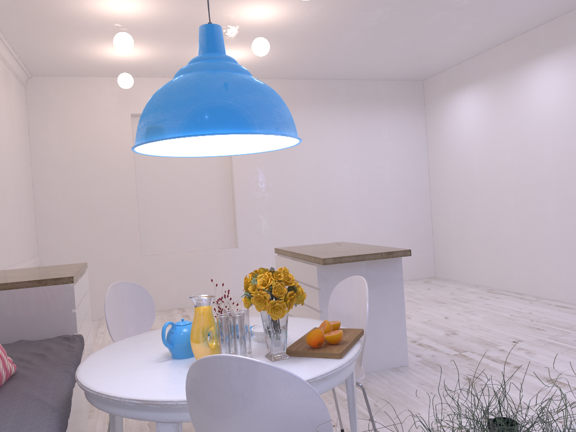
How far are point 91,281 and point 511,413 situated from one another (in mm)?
4902

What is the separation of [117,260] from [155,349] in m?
4.28

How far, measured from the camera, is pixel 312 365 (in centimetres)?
176

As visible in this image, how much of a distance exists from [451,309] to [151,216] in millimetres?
3784

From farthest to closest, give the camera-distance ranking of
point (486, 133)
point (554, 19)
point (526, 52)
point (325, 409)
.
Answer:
point (486, 133)
point (526, 52)
point (554, 19)
point (325, 409)

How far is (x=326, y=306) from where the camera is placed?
134 inches

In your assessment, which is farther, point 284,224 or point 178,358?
point 284,224

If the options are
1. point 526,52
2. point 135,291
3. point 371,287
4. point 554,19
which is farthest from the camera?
point 526,52

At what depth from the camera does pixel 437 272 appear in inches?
291

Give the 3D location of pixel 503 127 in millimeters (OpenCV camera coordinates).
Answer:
(2551, -1048, 5899)

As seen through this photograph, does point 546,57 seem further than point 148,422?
Yes

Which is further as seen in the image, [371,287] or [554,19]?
[554,19]

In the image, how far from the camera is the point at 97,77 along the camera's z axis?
606 cm

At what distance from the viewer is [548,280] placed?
17.8 ft

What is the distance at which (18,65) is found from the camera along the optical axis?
534 cm

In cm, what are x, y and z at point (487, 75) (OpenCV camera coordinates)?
(244, -172, 610)

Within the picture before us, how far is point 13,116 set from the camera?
508 cm

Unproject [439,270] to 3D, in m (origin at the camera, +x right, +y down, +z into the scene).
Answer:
(2.23, 0.80, 7.37)

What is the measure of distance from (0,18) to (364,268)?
3643 millimetres

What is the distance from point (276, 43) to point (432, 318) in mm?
3254

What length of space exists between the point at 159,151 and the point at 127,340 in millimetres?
977

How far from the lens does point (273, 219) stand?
6.72 meters

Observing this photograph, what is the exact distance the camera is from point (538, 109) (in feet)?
17.7
